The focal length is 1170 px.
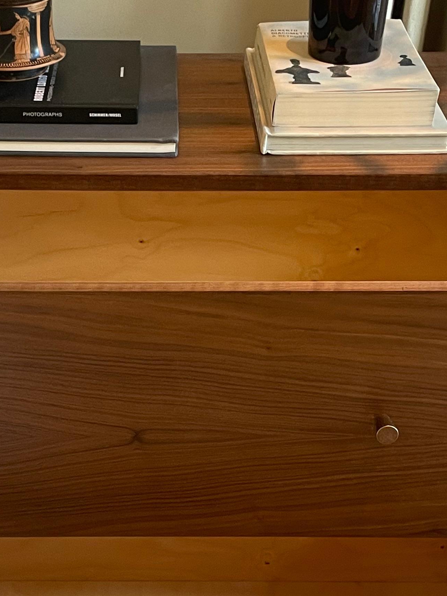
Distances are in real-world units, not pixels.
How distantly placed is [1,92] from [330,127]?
31cm

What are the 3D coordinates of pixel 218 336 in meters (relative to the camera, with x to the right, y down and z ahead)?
(0.00, 0.03, 0.93)

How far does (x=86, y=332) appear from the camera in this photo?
92 cm

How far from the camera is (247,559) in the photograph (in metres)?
1.34

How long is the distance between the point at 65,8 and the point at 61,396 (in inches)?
31.7

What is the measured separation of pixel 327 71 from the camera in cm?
111

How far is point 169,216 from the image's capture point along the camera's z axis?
129 cm

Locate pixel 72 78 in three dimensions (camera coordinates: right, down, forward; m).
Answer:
(-0.15, -0.21, 1.15)

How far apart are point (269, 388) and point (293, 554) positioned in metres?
0.44

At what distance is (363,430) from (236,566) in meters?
0.41

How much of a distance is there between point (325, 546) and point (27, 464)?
465 mm

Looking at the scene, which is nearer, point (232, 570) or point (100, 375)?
point (100, 375)

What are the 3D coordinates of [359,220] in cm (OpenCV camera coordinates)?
(15, -8, 131)

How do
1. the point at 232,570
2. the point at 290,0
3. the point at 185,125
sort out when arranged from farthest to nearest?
the point at 290,0
the point at 232,570
the point at 185,125

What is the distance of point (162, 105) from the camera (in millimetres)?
1140

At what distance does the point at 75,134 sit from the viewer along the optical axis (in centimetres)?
107

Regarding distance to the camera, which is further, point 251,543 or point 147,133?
point 251,543

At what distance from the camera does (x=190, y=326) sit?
93 cm

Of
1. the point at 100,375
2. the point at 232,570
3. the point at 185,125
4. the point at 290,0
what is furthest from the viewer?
the point at 290,0

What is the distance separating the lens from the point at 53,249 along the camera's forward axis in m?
1.29

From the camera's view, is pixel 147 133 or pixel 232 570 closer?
pixel 147 133

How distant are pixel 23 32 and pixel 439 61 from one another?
1.55ft

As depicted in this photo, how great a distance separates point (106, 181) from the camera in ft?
3.40
